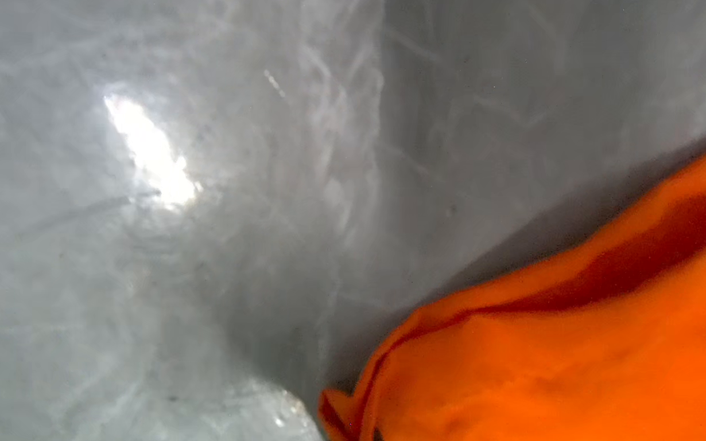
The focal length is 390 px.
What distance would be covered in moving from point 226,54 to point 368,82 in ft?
0.078

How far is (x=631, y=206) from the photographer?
3.26 inches

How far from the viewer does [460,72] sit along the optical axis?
0.227ft

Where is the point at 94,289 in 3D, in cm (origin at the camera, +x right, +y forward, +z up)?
(-5.0, 7.5, -1.3)

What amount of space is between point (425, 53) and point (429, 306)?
49 mm

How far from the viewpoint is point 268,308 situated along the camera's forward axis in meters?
0.081

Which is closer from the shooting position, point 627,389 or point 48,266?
point 48,266

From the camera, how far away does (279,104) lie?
2.67 inches

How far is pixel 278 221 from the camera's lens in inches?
2.95

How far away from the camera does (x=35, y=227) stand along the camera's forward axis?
0.070 meters

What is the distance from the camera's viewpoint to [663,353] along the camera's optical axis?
0.296 ft

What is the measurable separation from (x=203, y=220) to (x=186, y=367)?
0.108ft

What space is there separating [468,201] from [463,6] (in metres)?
0.033

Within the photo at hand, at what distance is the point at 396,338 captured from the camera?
8.7cm

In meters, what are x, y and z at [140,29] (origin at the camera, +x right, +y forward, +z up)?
(-0.033, 0.062, 0.028)

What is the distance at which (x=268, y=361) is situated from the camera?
0.086 meters

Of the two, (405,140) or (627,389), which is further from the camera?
(627,389)

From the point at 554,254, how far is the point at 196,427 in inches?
3.56

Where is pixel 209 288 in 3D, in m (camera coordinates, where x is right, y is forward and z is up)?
(-0.029, 0.078, -0.013)

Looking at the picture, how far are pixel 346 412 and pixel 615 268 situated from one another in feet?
0.225

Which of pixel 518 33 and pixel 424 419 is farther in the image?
pixel 424 419
